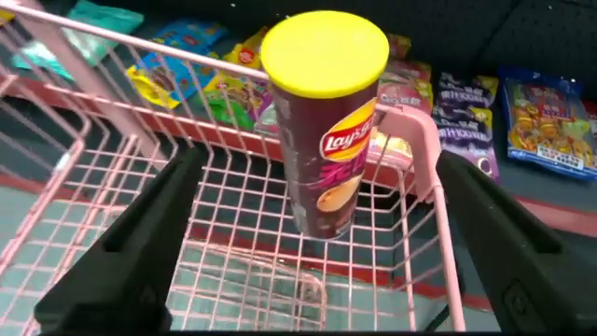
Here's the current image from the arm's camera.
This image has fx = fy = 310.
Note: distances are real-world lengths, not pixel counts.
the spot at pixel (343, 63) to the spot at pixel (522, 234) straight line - 112 millimetres.
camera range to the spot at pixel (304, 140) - 186 millimetres.
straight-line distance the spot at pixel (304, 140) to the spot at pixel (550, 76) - 678 millimetres.
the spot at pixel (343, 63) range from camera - 159 millimetres.
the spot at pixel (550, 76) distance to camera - 609 millimetres.
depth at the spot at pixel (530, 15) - 536 millimetres.
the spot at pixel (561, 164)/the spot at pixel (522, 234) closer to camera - The spot at pixel (522, 234).
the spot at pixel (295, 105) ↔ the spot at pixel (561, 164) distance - 542 millimetres.
